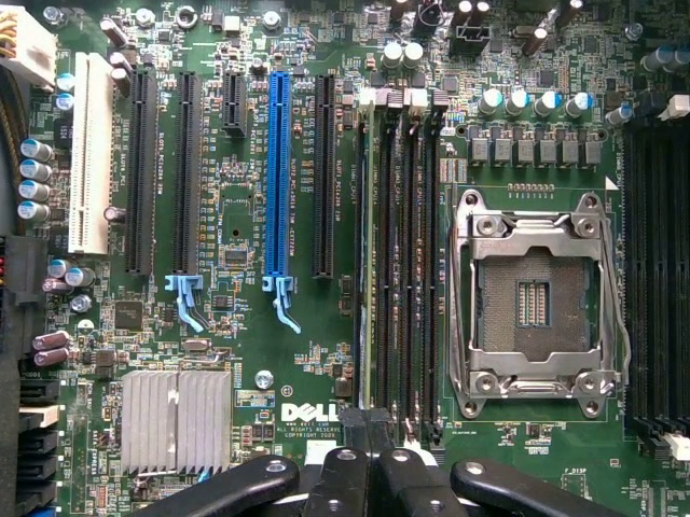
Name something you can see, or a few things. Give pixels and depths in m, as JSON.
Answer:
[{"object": "ram", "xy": [368, 248], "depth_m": 0.185}, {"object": "empty processor socket", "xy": [536, 301], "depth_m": 0.193}]

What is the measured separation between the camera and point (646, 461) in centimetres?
19.4

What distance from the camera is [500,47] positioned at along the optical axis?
199 millimetres

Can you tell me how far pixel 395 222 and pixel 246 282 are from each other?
0.073 meters

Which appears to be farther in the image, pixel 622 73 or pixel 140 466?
pixel 622 73

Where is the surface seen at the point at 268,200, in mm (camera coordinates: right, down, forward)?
(-33, -28, 187)

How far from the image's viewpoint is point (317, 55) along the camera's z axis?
0.197 metres

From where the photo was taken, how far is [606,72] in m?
0.200

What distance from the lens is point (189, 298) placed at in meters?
0.180

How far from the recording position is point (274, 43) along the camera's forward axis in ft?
0.646

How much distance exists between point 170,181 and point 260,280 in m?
0.062

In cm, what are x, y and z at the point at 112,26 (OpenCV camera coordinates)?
(-10.1, -10.4, 18.4)

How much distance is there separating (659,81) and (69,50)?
27.8 centimetres

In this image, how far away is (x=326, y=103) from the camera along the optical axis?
190 millimetres

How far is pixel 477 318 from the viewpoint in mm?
191

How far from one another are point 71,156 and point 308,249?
117 mm
